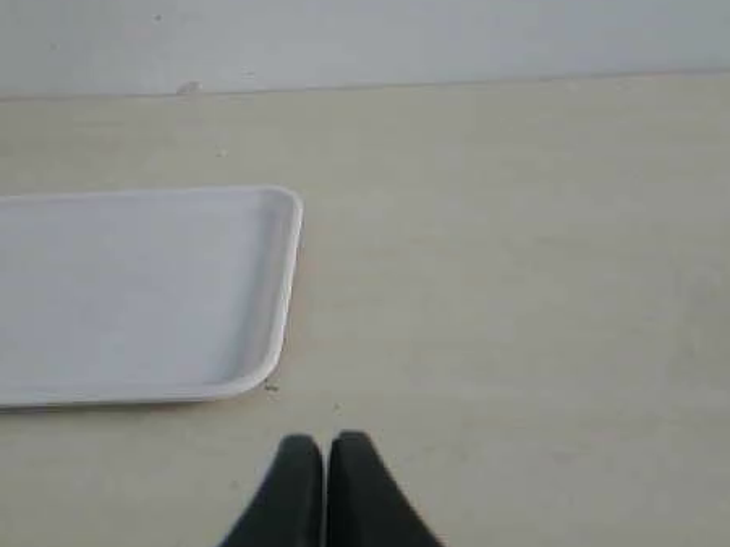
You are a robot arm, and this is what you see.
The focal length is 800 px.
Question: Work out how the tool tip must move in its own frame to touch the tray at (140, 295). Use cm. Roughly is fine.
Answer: 10 left, 10 down, 32 forward

